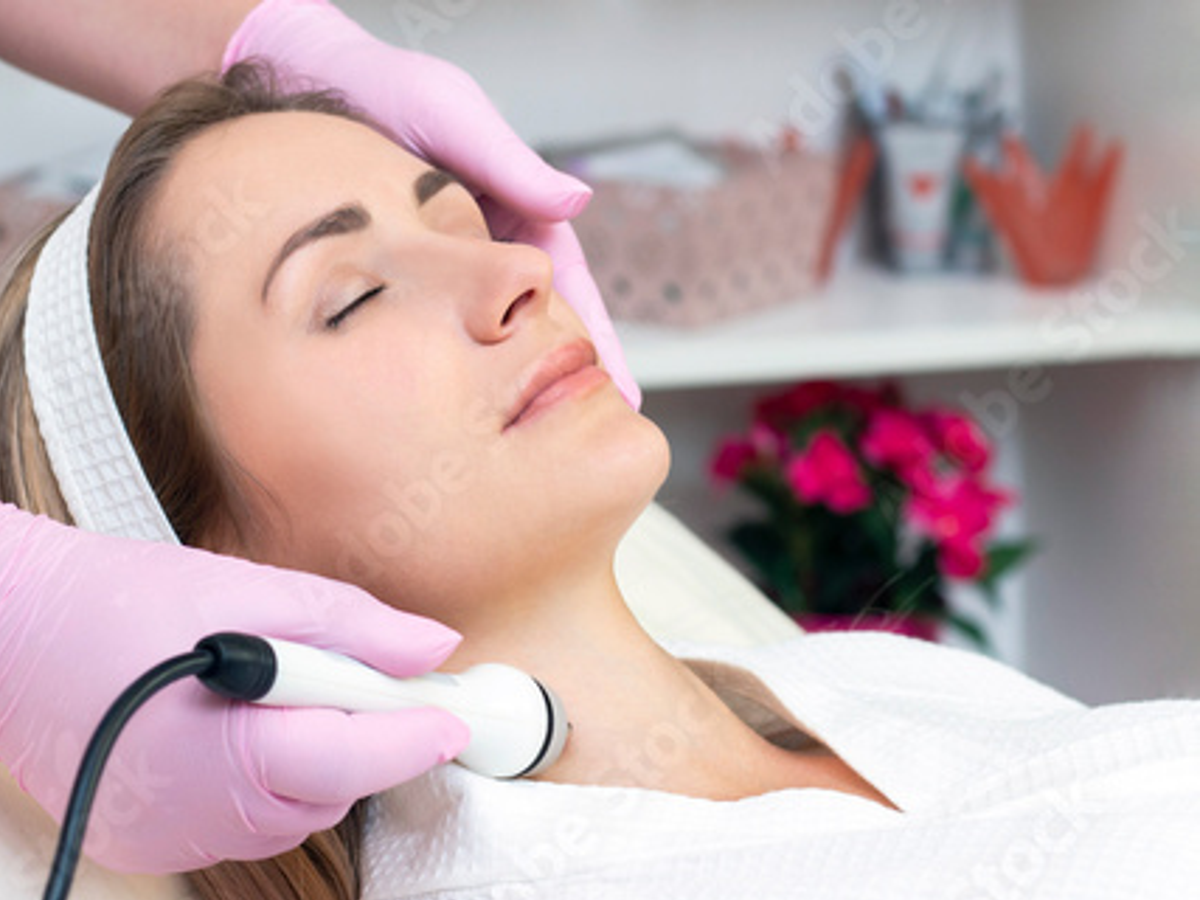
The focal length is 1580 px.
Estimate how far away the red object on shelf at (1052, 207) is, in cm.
242.0
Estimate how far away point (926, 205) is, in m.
2.477
